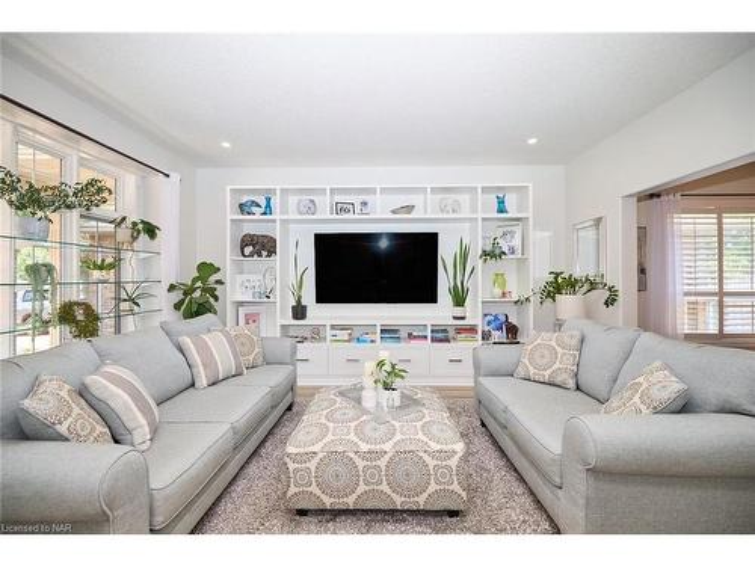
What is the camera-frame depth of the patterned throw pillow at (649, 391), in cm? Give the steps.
Edges: (605, 402), (685, 402)
True size across the line of sight: about 35.9 cm
Apparent size = 685 - 605 = 80 px
Focal length: about 370 px
Distance from the camera = focal length * true size / apparent size = 370 * 35.9 / 80 = 166.0 cm
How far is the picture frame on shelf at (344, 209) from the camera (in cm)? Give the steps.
Edges: (333, 208), (355, 208)
True size across the line of sight: about 26.3 cm
Apparent size = 355 - 333 = 22 px
Distance from the camera = focal length * true size / apparent size = 370 * 26.3 / 22 = 442.3 cm
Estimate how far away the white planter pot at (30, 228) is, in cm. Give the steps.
Edges: (16, 228), (49, 228)
True size across the line of sight: about 21.3 cm
Apparent size = 49 - 16 = 33 px
Distance from the camera = focal length * true size / apparent size = 370 * 21.3 / 33 = 238.8 cm
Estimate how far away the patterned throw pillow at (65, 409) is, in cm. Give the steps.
Edges: (19, 422), (105, 422)
True size across the line of sight: about 32.1 cm
Apparent size = 105 - 19 = 86 px
Distance from the camera = focal length * true size / apparent size = 370 * 32.1 / 86 = 138.1 cm
